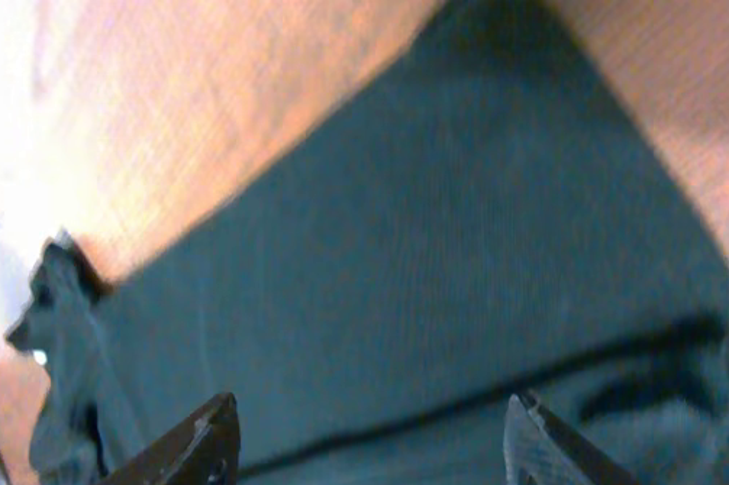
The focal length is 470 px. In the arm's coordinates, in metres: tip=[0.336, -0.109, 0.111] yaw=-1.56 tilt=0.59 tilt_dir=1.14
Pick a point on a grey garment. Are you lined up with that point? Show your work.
Grey garment: pixel (467, 241)
Going straight down, the gripper lands at: (523, 293)
Error right in the picture ≈ -0.026 m
Error up in the picture ≈ 0.020 m
Picture right, in the arm's axes = (cos(yaw), sin(yaw)) = (cos(-1.56), sin(-1.56)) = (0.011, -1.000)
Picture up, in the arm's axes = (-sin(yaw), cos(yaw)) = (1.000, 0.011)
Move = error right * picture right + error up * picture up = -0.026 * (0.011, -1.000) + 0.020 * (1.000, 0.011) = (0.020, 0.026) m
New position = tip + move = (0.336, -0.109) + (0.020, 0.026) = (0.356, -0.083) m
Length of the move = sqrt(0.020^2 + 0.026^2) = 0.033 m
Lined up (within 0.02 m)? 0.033 >= 0.02, so no
